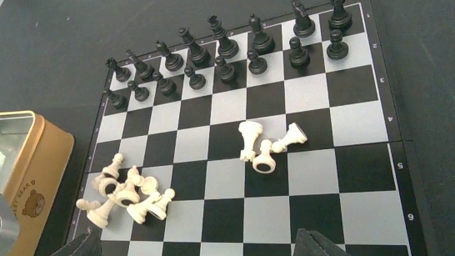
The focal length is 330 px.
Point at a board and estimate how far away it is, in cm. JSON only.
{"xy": [222, 246], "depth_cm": 22.5}
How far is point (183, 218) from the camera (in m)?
0.248
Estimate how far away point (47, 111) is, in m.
0.429
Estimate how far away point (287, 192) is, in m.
0.222
